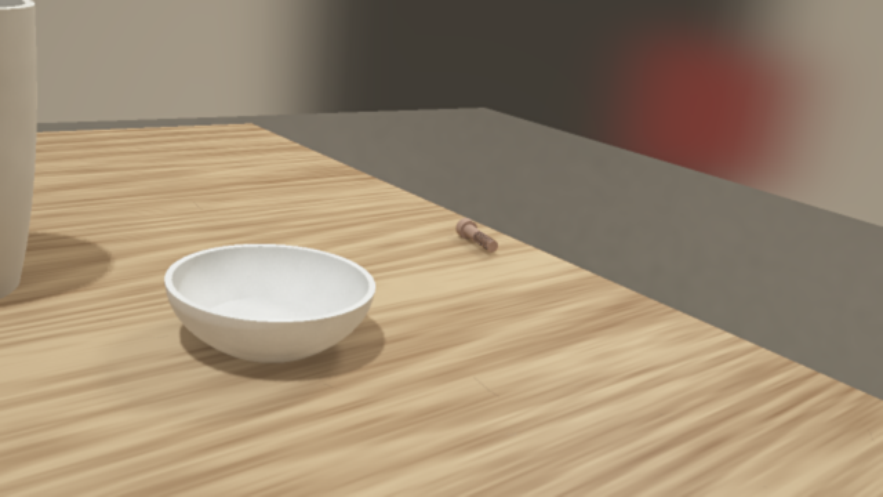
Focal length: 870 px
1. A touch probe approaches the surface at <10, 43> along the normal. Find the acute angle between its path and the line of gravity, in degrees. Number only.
90
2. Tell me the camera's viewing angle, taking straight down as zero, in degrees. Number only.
71
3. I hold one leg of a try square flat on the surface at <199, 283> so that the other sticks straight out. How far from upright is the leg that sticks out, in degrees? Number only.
60
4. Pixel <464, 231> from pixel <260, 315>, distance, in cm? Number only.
18.9
